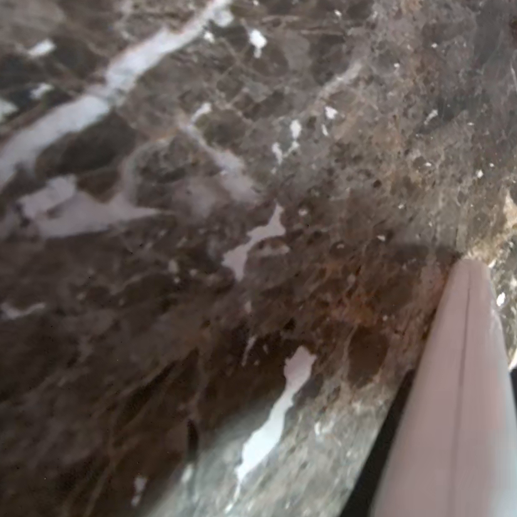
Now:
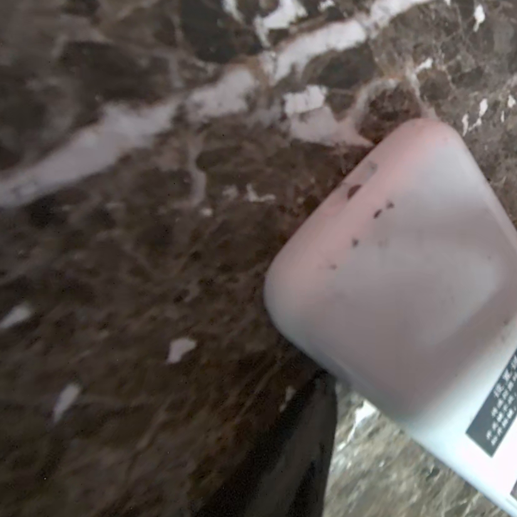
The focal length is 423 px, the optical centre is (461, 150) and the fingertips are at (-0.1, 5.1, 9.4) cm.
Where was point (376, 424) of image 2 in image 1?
[265, 473]
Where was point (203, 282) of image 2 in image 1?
out of view
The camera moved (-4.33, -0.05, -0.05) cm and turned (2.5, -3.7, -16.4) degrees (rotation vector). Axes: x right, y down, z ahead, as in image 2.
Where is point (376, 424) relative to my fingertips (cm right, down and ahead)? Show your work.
Same point in image 1: (265, 473)
Lens distortion: small
Corrected for the turn = (265, 473) rotated by (-2.5, 3.7, 16.4) degrees = (207, 426)
Shift in x = 207 − 376 = -169 px
Pixels from centre = 207 − 461 = -254 px
Depth = (focal length × move right − pixels from centre × move ahead) ÷ shift = (423 × (-4.33) − (-254) × (-0.05)) ÷ (-169) = (-1831.59 − 12.7) ÷ (-169) = -1844.29 ÷ (-169) = 10.9 cm
Right of the camera ≈ -2.2 cm
Down from the camera ≈ 6.6 cm
Offset = (right, down, depth) − fingertips = (-2.2, 6.6, 10.9) − (-0.1, 5.1, 9.4) = (-2.1, 1.5, 1.5) cm
Between the fingers? no
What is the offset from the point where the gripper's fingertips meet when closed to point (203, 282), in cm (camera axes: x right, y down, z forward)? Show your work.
Same point in image 1: out of view, so can't triangulate
Depth ≈ 8.1 cm
Right of the camera = (x − centre x) × depth ÷ focal length = (203 − 461) × 8.1 ÷ 423 = -4.9 cm
Down from the camera = (y − centre y) × depth ÷ focal length = (282 − 150) × 8.1 ÷ 423 = 2.5 cm
Offset = (right, down, depth) − fingertips = (-4.9, 2.5, 8.1) − (-0.1, 5.1, 9.4) = (-4.8, -2.6, -1.3) cm
Between the fingers? no
